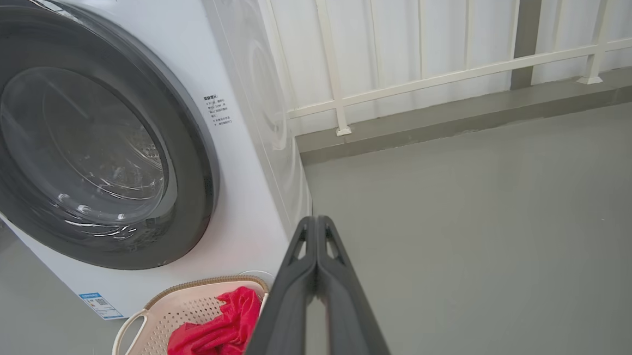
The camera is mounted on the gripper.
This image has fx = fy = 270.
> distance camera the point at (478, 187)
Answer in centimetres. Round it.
Seen from the camera, the point at (478, 187) lies at a depth of 92 cm.
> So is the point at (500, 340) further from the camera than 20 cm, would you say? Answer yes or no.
Yes
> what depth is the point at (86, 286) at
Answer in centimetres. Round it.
The estimated depth of the point at (86, 286) from the camera is 63 cm.
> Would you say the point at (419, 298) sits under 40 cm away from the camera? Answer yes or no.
No
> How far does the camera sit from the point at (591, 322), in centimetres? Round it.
The point at (591, 322) appears at a camera distance of 47 cm.
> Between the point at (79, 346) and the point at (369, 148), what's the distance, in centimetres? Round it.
The point at (79, 346) and the point at (369, 148) sit about 131 cm from each other.
